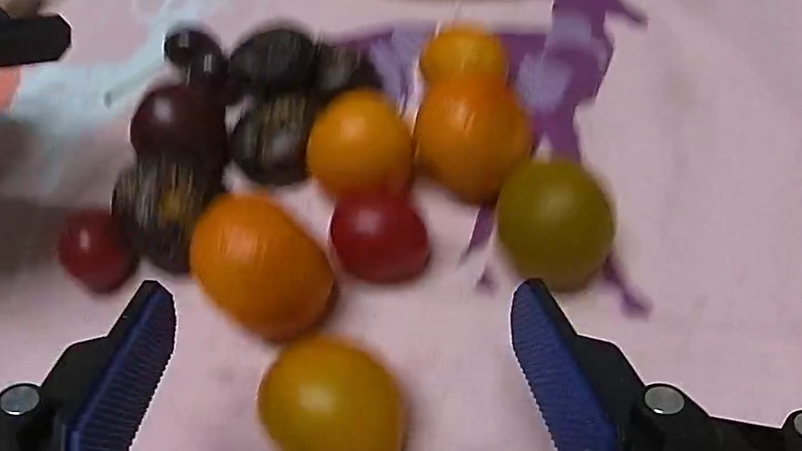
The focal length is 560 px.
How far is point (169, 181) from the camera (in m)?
0.19
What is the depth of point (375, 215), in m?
0.17
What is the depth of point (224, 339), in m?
0.17
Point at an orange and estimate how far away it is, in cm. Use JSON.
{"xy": [253, 260], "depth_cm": 14.8}
